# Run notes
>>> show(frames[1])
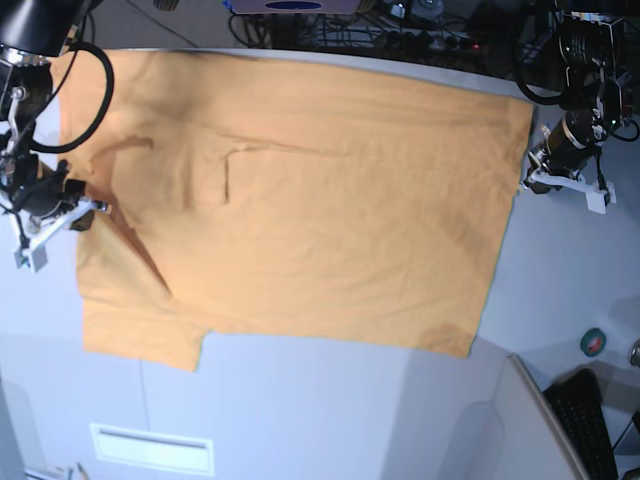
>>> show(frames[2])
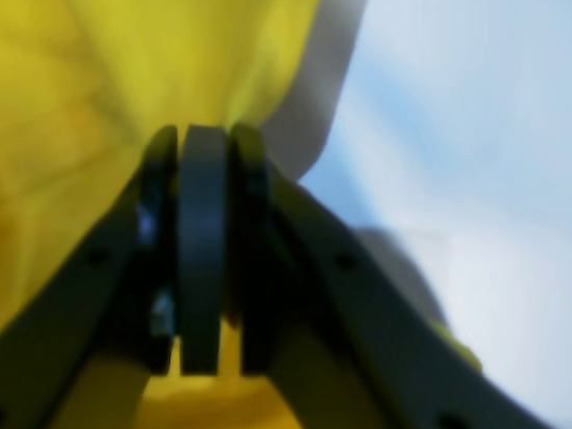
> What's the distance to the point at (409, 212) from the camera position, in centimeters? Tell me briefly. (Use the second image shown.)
Roughly 18.9 cm.
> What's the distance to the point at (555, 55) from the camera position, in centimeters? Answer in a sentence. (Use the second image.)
The camera is 17.9 cm from the point at (555, 55).
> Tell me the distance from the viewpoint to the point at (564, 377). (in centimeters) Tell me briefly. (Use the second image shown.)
Estimated at 19.4 cm.
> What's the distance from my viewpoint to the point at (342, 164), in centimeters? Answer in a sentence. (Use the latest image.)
Its depth is about 18.8 cm.
